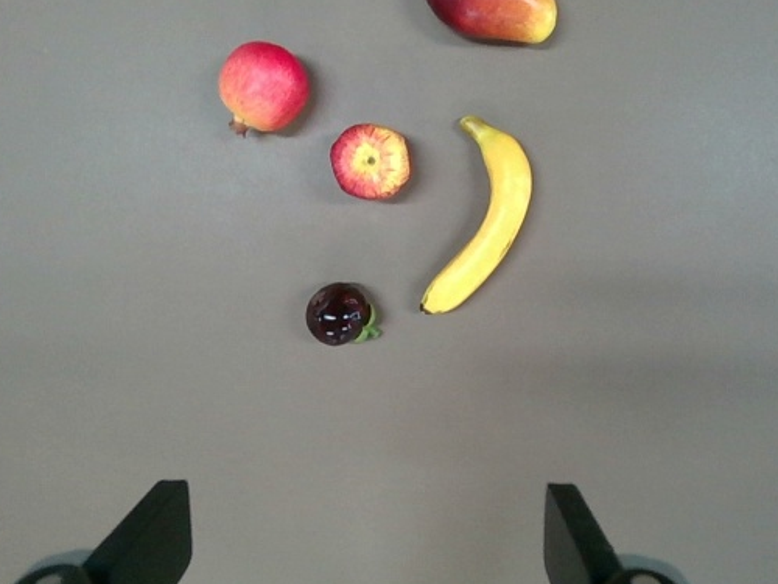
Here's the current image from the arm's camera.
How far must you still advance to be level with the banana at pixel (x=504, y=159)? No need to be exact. roughly 40 centimeters
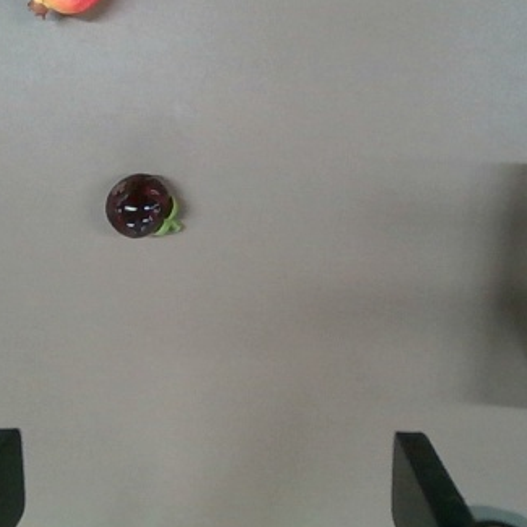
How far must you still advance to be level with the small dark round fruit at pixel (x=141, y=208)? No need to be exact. roughly 42 centimeters
